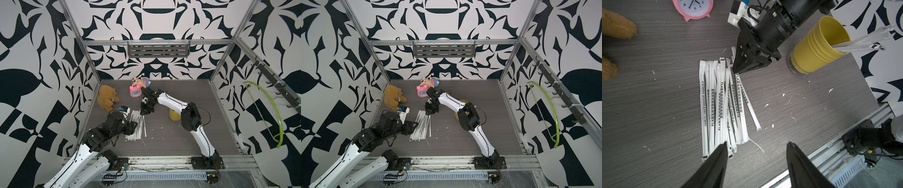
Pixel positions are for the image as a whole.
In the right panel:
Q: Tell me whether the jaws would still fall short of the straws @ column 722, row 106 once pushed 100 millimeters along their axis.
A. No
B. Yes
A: B
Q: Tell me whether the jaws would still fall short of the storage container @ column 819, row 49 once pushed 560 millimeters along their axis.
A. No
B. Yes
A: A
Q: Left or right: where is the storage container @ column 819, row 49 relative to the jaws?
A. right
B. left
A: A
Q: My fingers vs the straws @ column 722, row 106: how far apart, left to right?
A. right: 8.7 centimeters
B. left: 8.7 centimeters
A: B
